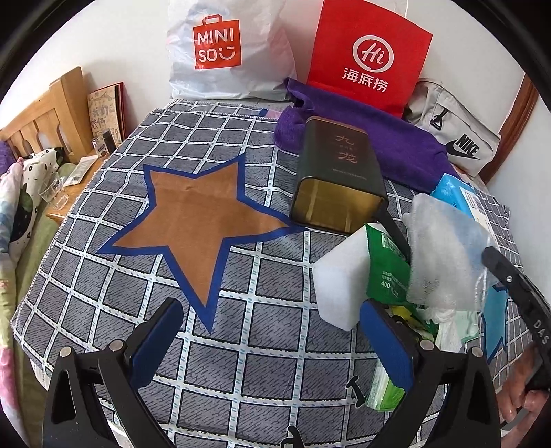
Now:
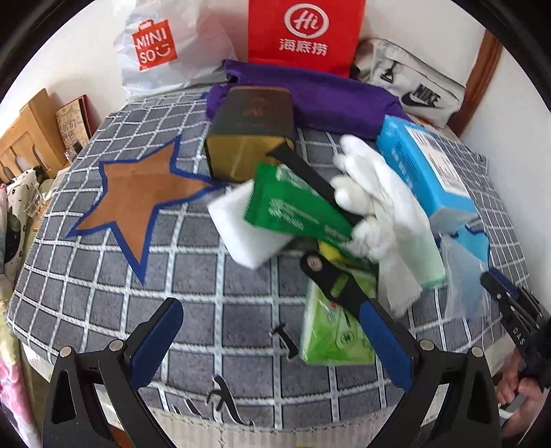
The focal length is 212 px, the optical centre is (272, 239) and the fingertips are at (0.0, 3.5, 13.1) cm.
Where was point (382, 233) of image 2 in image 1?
[450, 303]
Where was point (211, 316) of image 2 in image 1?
[292, 371]
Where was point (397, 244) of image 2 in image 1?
[455, 310]
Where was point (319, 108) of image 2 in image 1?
[383, 154]
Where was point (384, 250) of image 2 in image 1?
[446, 315]
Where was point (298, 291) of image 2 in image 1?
[371, 346]
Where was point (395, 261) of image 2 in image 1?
[451, 324]
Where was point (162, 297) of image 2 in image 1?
[235, 349]
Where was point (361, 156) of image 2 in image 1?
[440, 224]
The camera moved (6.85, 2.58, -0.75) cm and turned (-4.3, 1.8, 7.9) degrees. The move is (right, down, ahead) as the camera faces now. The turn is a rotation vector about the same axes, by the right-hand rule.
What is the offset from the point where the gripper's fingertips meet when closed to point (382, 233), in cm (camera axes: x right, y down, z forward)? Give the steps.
In image 1: (450, 303)
Lens distortion: too large to triangulate
Estimated depth ≈ 14.1 cm
Right of the camera ≈ 8.2 cm
Down from the camera ≈ -0.4 cm
Offset = (right, down, depth) - fingertips = (8.2, -0.4, 14.1) - (0.0, 3.5, 13.1) = (8.2, -3.9, 1.0) cm
Would closing now pinch that exact spot? no
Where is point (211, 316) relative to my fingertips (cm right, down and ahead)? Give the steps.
In image 1: (292, 371)
Lens distortion: too large to triangulate
Estimated depth ≈ 14.8 cm
Right of the camera ≈ -4.6 cm
Down from the camera ≈ 5.8 cm
Offset = (right, down, depth) - fingertips = (-4.6, 5.8, 14.8) - (0.0, 3.5, 13.1) = (-4.6, 2.3, 1.7) cm
Would closing now pinch that exact spot? no
